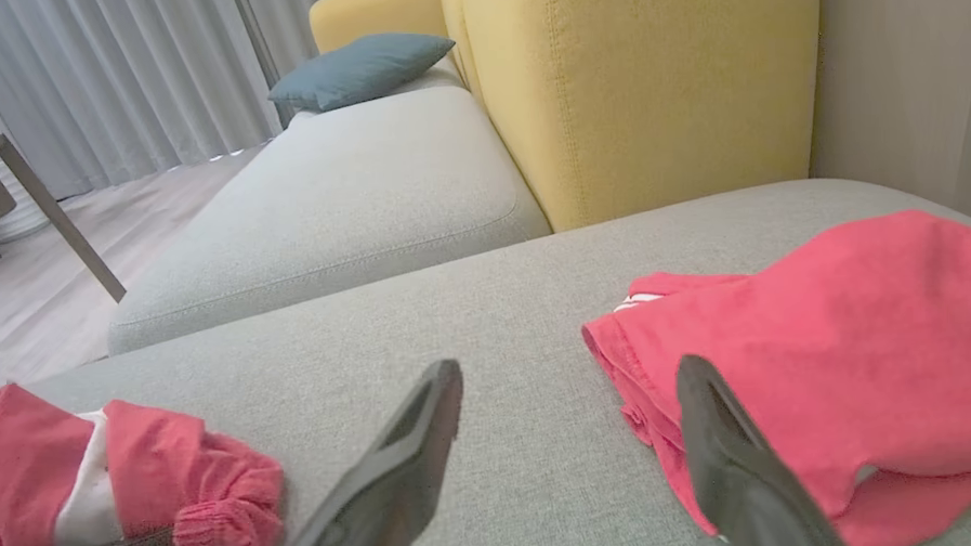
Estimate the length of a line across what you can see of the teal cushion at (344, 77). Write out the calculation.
Physical size ≈ 52.8 cm
Edge pixels: (285, 103), (441, 36)
Apparent size = √((441 − 285)² + (103 − 36)²) = 170 px
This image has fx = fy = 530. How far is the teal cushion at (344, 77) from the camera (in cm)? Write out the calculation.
Depth = focal length × physical size ÷ apparent size = 530 × 52.8 ÷ 170 = 164.6 cm
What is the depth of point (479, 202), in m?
0.683
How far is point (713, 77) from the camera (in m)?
0.539
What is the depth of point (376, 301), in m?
0.423
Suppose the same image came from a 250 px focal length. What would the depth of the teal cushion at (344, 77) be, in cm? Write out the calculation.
Depth = focal length × physical size ÷ apparent size = 250 × 52.8 ÷ 170 = 77.6 cm
